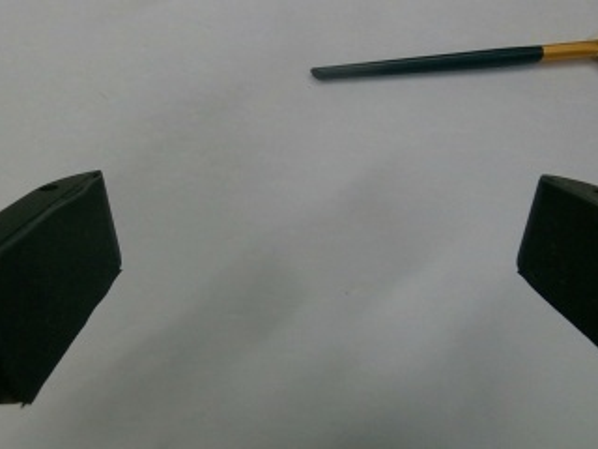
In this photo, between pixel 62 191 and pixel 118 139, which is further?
pixel 118 139

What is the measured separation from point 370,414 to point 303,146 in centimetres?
10.6

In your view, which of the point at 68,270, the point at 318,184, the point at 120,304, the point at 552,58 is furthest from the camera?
the point at 552,58

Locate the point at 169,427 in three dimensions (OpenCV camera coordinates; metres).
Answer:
(-0.043, 0.068, 0.134)

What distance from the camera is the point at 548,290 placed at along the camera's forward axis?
8.3cm

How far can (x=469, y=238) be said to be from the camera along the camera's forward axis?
16.3 centimetres

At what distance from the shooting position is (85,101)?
0.17 metres

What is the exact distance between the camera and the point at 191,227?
6.20 inches

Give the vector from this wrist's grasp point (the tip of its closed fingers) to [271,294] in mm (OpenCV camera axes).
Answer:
(-14, 31, 43)

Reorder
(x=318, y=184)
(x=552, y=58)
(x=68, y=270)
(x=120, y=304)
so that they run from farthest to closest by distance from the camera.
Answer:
(x=552, y=58)
(x=318, y=184)
(x=120, y=304)
(x=68, y=270)

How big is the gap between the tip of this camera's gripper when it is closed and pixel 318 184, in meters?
0.06

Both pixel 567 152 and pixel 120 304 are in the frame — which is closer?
pixel 120 304

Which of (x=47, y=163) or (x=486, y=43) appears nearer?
(x=47, y=163)

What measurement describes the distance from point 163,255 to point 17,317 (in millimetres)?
94

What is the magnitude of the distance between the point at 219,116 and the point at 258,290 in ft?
0.25

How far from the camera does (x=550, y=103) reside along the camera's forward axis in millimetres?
189

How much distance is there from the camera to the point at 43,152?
0.538 ft

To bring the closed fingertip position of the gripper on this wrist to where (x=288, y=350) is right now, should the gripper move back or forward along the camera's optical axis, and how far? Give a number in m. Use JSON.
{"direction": "forward", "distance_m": 0.037}

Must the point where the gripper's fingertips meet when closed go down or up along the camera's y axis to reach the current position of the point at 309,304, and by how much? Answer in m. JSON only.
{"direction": "down", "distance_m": 0.034}

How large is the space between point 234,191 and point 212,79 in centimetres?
5.6

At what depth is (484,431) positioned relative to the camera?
0.459 feet

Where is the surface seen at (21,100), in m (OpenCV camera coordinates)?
(-0.119, -0.053, 0.171)

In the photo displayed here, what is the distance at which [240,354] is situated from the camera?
14.3 centimetres

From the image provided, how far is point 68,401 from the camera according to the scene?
0.14 meters

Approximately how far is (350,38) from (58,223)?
0.547 feet

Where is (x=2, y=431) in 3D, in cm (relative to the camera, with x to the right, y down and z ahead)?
(-9.7, 6.8, 13.1)
